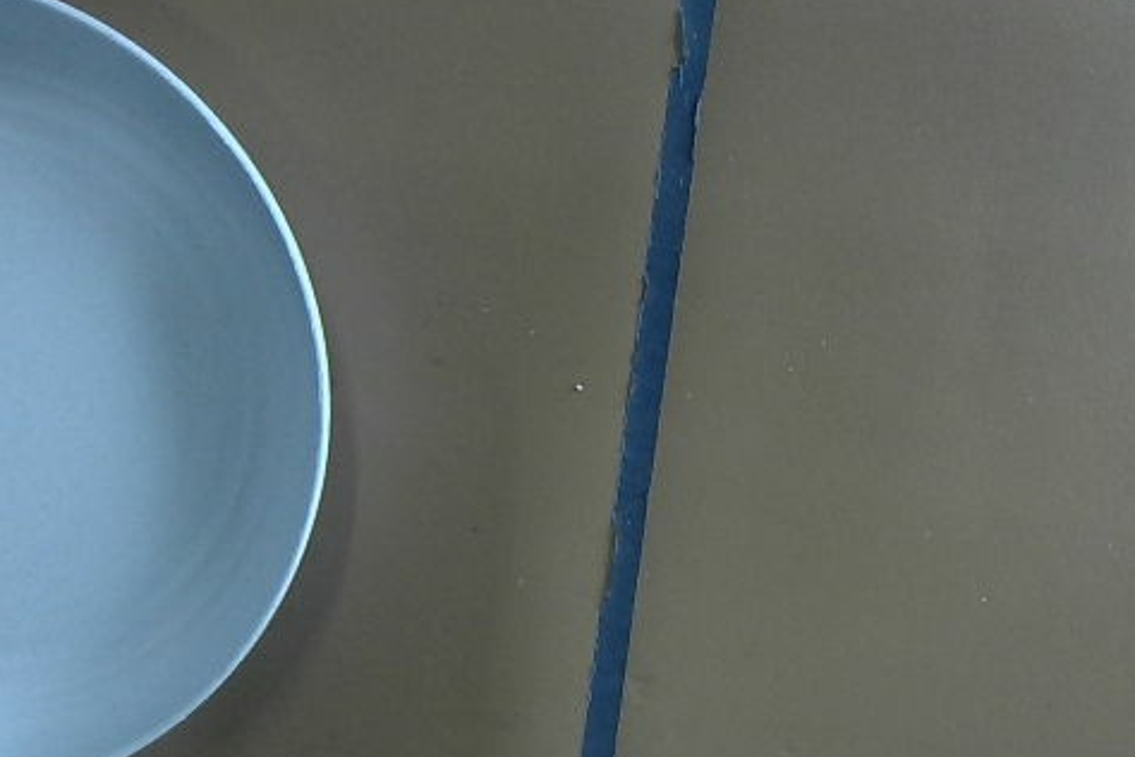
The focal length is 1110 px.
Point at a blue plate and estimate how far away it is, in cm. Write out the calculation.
Location: (106, 394)
Edge pixels: (146, 53), (146, 746)
Span in pixels = 746 − 53 = 693 px
Actual span ≈ 18.9 cm
Depth = focal length × actual span / span in pixels = 1110 × 18.9 / 693 = 30.3 cm
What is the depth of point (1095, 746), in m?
0.341
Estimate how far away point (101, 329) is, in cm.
31.7
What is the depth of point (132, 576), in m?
0.320
